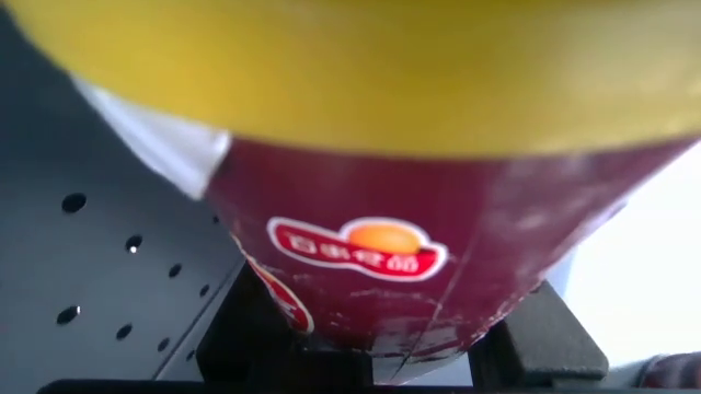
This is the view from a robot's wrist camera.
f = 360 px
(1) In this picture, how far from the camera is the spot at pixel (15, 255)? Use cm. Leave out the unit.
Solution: 8.3
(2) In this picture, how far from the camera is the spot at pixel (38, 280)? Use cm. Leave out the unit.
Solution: 9.0
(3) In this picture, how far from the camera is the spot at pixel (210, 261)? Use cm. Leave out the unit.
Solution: 14.9
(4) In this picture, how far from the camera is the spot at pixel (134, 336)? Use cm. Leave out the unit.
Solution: 12.7
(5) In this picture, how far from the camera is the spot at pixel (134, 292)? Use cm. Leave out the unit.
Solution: 11.9
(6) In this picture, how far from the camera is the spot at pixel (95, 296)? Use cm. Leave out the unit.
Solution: 10.7
